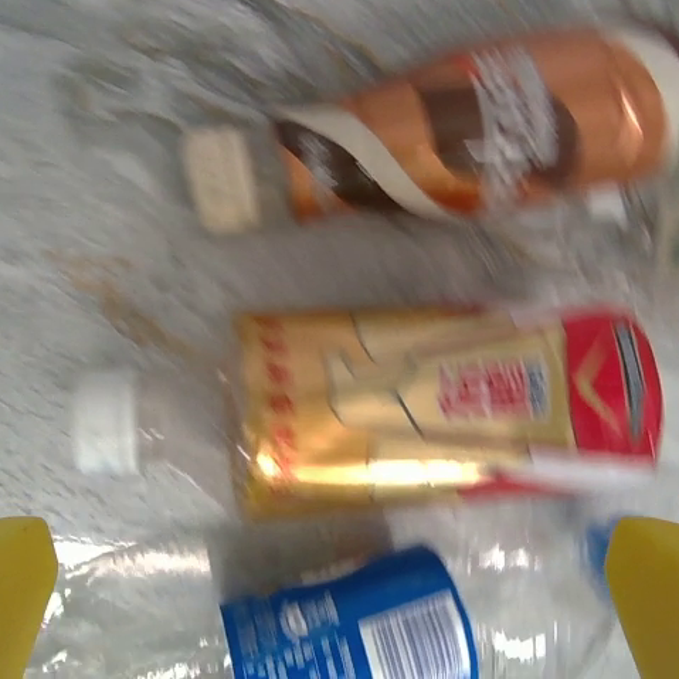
claw alignment to the blue-and-white label (mm) = 20 to the right and 87 down
fingertip approach distance the blue-and-white label (mm) = 53
